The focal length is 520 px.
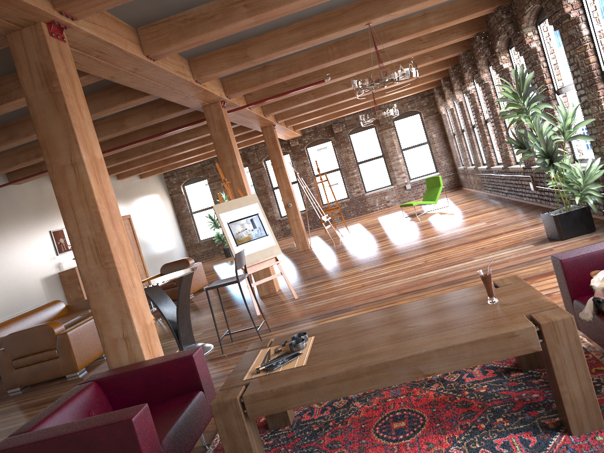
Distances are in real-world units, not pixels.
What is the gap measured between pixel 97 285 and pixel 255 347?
128 cm

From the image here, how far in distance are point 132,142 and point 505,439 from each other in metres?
7.99

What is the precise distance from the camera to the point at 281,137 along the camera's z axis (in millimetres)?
15720

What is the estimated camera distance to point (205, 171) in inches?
693

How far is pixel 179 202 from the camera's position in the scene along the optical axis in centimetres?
1783

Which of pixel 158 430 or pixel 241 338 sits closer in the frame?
pixel 158 430

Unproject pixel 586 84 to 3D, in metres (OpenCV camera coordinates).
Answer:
(3.24, -1.35, 5.95)

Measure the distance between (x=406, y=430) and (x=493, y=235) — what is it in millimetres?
5287

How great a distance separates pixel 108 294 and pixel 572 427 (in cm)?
296

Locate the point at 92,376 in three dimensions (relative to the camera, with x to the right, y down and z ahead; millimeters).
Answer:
(-1464, 1216, 3659)

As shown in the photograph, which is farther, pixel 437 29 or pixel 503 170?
pixel 503 170

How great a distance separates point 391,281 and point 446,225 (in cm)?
372

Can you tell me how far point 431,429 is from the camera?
2.76 meters

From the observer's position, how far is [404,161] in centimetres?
1692

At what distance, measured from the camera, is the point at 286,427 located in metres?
3.29

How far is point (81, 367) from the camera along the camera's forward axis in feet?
21.6

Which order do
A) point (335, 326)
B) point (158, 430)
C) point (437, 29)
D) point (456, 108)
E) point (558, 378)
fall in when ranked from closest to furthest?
point (558, 378) < point (158, 430) < point (335, 326) < point (437, 29) < point (456, 108)

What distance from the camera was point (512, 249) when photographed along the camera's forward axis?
633 centimetres

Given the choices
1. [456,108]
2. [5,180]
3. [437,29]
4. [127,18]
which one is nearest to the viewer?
[127,18]

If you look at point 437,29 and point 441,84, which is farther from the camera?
point 441,84

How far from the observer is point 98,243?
3709 millimetres

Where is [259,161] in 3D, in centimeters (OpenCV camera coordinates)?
(-140, -136, 1734)

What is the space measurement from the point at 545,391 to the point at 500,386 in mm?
266
